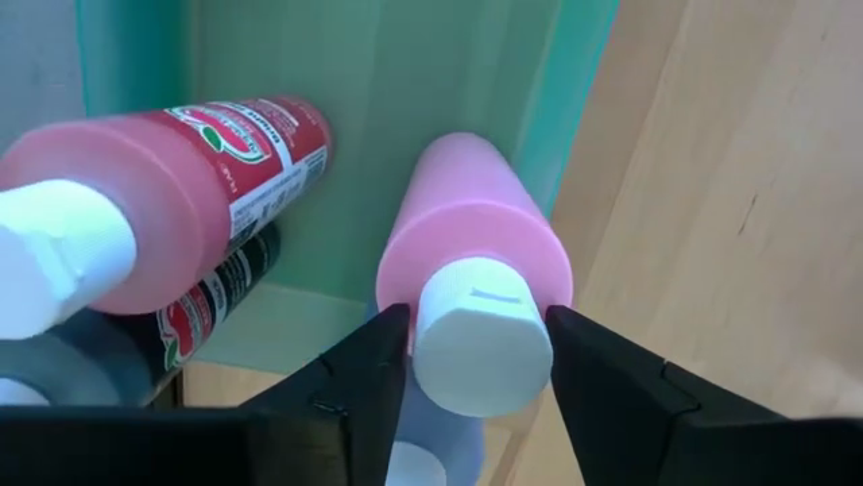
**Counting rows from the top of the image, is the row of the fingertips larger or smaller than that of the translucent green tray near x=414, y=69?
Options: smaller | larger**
larger

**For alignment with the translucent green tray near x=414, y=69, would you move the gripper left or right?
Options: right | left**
left

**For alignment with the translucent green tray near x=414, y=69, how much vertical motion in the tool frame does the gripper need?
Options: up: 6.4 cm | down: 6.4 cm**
up: 6.4 cm

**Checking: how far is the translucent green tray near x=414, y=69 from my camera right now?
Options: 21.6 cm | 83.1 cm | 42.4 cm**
21.6 cm

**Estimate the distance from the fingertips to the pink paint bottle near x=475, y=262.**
1.6 cm

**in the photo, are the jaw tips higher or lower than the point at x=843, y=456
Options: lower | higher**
higher

